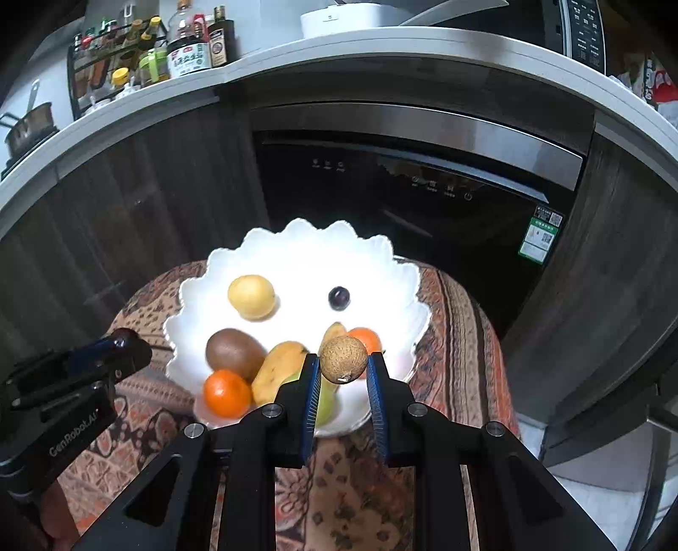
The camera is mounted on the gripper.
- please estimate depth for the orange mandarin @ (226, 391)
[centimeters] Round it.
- 20 centimeters
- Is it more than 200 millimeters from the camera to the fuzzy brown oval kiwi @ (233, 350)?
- yes
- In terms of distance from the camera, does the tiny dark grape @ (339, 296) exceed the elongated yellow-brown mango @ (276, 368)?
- yes
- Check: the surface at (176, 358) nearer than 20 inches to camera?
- yes
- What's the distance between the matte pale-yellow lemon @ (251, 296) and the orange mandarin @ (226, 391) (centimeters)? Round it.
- 12 centimeters
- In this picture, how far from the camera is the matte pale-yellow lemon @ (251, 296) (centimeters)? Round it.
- 29 centimeters
